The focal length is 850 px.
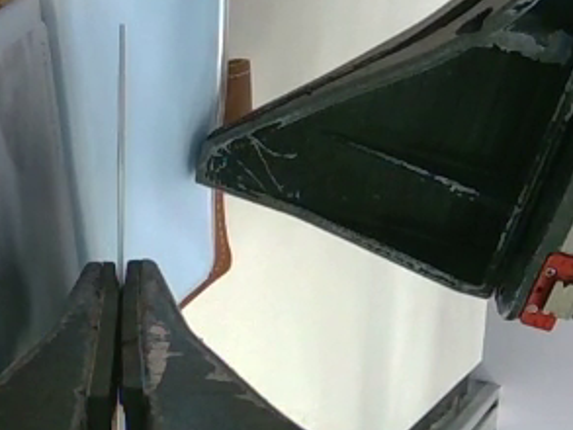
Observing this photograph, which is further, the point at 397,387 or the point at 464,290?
the point at 397,387

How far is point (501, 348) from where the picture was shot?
30.61 inches

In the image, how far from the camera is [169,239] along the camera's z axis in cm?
22.6

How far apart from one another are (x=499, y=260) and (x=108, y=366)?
13.9 centimetres

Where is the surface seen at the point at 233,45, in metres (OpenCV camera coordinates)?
(-0.018, -0.054, 0.270)

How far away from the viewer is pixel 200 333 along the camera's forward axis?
27.4cm

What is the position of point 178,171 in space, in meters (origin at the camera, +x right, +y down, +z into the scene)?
(-0.029, -0.012, 0.225)

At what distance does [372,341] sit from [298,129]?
241 mm

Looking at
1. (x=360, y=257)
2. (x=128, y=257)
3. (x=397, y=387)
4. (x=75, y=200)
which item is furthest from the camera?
(x=397, y=387)

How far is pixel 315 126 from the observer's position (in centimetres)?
21.9

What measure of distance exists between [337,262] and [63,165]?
214mm

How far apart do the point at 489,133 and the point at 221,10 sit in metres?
0.07

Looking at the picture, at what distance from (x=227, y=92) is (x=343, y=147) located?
0.140 feet

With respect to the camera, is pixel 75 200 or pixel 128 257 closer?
pixel 75 200

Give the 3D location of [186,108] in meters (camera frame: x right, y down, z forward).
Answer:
(-0.027, -0.028, 0.222)

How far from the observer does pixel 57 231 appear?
0.605 ft

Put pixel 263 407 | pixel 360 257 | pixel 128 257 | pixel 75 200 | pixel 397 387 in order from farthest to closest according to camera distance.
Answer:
1. pixel 397 387
2. pixel 360 257
3. pixel 128 257
4. pixel 75 200
5. pixel 263 407

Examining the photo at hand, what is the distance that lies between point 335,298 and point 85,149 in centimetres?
21.4

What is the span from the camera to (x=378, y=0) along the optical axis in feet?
1.28

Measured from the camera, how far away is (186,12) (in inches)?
8.40

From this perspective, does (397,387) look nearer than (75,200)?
No

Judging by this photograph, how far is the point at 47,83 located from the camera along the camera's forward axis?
0.17m

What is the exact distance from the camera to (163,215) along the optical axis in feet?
0.73
